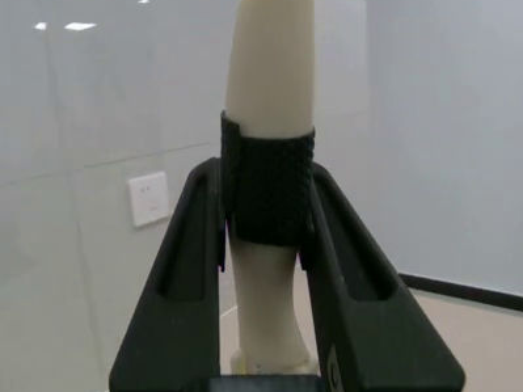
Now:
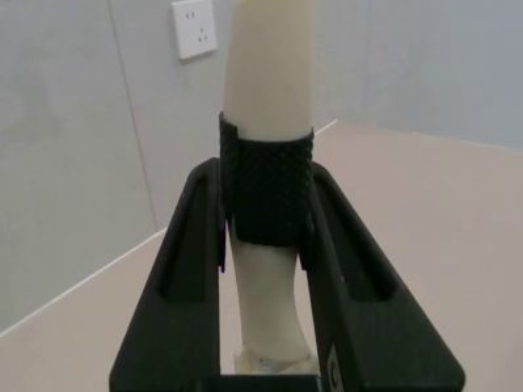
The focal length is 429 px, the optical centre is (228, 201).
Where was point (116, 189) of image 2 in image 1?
[61, 349]
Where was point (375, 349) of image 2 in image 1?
on the gripper
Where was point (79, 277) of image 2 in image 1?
out of view
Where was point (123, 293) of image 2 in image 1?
out of view
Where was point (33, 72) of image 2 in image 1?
out of view
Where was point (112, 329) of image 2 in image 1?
out of view
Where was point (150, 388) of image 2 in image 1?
on the gripper
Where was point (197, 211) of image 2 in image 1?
on the gripper
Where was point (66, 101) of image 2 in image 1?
[21, 270]
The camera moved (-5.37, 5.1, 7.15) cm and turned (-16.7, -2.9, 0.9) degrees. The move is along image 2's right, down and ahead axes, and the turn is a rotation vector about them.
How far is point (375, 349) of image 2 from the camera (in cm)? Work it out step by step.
Match in image 1: it moves with the camera, so can't triangulate
Depth by eye ~ 6.7 cm
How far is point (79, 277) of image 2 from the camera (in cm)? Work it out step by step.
Match in image 1: out of view, so can't triangulate
Depth by eye ~ 63.3 cm
